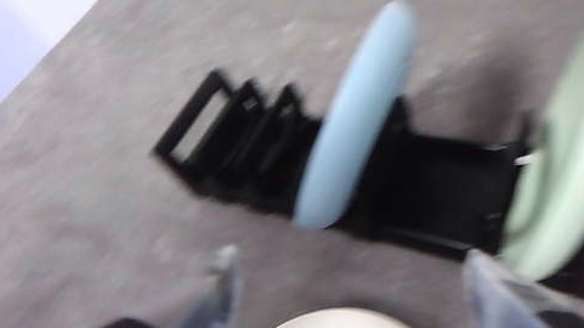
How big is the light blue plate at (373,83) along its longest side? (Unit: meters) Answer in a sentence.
It's 0.177 meters long.
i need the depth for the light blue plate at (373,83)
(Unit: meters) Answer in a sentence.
The depth is 0.346 meters.
